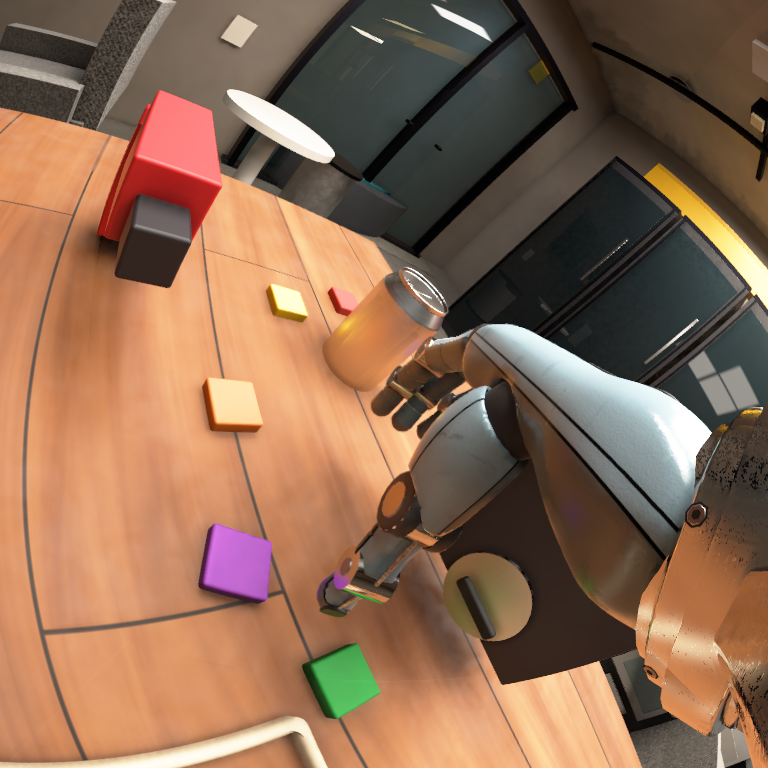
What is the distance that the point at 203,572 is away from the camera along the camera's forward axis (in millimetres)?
152

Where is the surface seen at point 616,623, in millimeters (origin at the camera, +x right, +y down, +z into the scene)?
(122, 126, 144)

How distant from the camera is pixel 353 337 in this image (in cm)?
31.8

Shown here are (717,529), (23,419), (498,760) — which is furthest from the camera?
(498,760)

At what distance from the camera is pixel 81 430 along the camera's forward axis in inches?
5.98

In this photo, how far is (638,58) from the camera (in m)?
1.899

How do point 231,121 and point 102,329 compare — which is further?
point 231,121

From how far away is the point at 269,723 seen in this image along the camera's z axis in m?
0.121

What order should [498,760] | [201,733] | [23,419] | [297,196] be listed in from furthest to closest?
[297,196], [498,760], [23,419], [201,733]

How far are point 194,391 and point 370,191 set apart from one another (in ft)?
10.455

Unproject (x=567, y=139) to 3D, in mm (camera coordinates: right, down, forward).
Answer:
(2160, -2878, 3430)

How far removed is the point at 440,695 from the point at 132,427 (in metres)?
0.257

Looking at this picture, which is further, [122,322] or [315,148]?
[315,148]

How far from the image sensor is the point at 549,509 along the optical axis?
0.072m

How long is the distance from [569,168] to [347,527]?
482.8 centimetres

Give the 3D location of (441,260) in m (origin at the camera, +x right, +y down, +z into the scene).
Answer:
(0.731, -1.571, 4.594)

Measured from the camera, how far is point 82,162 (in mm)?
248

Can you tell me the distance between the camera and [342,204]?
294.9cm

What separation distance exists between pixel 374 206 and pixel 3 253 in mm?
3308

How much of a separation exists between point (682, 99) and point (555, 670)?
394.8 centimetres

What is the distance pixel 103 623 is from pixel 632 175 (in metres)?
3.360

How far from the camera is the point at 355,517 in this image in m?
0.251

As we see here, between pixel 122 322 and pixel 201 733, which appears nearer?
pixel 201 733
